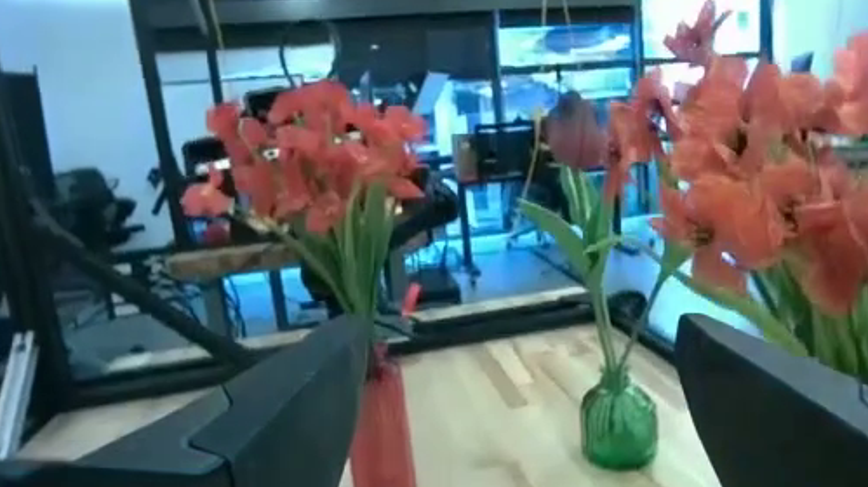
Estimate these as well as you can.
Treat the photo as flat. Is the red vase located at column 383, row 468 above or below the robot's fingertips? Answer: In the photo, the red vase located at column 383, row 468 is below the robot's fingertips.
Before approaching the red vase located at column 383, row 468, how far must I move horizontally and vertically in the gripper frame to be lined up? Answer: The gripper should go 8.9 cm left and 26.6 cm down.
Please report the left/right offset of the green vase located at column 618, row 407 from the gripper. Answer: Something like 10.3 cm right.
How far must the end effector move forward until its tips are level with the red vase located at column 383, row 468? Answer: 25.7 cm.
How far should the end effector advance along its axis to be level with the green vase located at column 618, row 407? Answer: Roughly 29.7 cm ahead of the tips.
